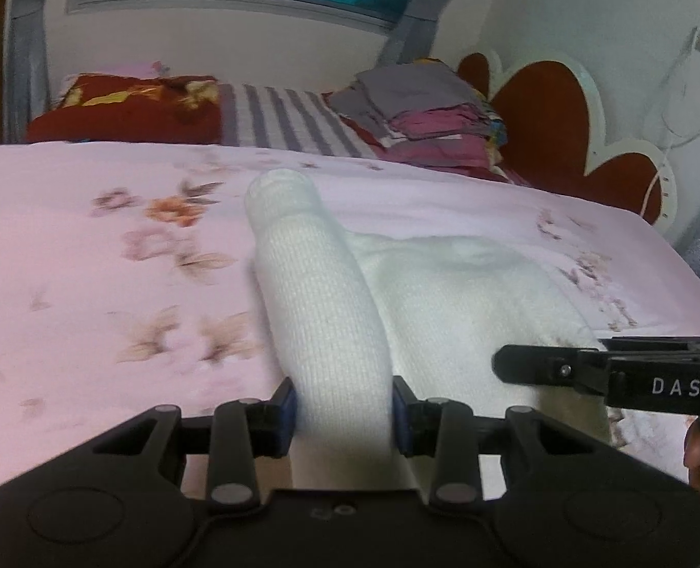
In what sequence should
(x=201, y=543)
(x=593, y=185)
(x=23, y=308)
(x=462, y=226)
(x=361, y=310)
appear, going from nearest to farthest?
(x=201, y=543), (x=361, y=310), (x=23, y=308), (x=462, y=226), (x=593, y=185)

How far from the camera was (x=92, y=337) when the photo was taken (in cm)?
21.5

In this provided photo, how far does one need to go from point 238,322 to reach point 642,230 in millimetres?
1019

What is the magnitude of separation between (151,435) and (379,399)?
0.265ft

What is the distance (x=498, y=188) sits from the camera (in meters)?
0.618

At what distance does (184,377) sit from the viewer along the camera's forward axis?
0.220 meters

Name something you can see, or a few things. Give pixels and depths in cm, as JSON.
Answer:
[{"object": "red pillow", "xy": [123, 110], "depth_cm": 85.1}, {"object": "striped pillow", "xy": [282, 120], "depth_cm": 128.0}, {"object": "pink floral bed cover", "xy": [72, 265], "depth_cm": 24.9}, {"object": "red heart-shaped headboard", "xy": [550, 120], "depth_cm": 127.0}, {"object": "small white knitted garment", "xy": [323, 305], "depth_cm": 15.3}]

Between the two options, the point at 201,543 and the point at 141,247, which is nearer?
the point at 201,543

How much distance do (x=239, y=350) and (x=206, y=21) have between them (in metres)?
1.657

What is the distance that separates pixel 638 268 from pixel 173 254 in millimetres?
788

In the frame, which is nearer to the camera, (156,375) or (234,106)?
(156,375)

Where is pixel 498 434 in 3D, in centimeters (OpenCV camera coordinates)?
(3.8, 3.8, 8.6)

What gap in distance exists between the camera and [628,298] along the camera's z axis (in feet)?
1.627

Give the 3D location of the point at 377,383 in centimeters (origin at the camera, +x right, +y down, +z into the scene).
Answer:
(1.0, 3.6, 13.5)

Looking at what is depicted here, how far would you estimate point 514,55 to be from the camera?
4.728 ft

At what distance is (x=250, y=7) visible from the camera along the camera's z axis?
4.297 feet

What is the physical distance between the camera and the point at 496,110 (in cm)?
151.9

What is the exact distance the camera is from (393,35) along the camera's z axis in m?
1.565
